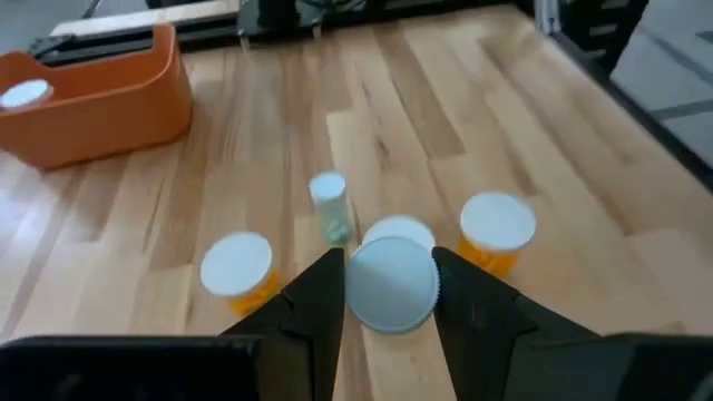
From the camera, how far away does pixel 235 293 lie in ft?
0.69

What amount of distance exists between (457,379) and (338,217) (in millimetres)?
206

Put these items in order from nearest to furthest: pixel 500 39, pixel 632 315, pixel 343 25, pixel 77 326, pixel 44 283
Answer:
1. pixel 632 315
2. pixel 77 326
3. pixel 44 283
4. pixel 500 39
5. pixel 343 25

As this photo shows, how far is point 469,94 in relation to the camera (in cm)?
41.6

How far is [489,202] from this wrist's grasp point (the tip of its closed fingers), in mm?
149

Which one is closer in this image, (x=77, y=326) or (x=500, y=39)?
(x=77, y=326)

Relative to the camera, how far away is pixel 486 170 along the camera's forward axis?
1.118 feet

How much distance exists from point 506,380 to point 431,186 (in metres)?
0.28

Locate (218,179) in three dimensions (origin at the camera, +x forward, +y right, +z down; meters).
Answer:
(0.362, -0.141, -0.024)

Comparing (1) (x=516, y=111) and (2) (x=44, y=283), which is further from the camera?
(1) (x=516, y=111)

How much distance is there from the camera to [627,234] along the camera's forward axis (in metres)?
0.29

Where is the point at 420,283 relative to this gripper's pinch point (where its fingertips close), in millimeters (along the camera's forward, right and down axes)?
(-17, 6, 1)

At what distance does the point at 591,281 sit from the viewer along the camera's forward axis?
26.4 cm

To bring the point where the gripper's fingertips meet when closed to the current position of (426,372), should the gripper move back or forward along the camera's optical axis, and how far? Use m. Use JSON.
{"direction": "forward", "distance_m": 0.125}

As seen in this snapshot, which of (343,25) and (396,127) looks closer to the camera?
(396,127)

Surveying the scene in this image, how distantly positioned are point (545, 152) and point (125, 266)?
39.7cm

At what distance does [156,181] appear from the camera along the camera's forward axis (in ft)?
1.21

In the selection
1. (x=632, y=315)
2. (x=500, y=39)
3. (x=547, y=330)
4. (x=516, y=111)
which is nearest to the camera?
(x=547, y=330)

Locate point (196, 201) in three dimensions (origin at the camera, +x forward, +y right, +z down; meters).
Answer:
(0.347, -0.156, -0.003)

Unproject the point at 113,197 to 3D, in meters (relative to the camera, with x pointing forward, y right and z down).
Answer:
(0.357, -0.245, -0.006)

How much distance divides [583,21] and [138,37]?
706 mm

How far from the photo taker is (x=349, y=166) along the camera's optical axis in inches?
14.12

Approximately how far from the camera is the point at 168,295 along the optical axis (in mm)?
284

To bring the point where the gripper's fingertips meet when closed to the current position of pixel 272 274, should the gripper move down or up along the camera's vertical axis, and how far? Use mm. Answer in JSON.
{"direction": "down", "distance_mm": 26}

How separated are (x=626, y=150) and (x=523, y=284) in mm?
189

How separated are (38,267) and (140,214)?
0.295ft

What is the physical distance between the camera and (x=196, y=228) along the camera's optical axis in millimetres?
325
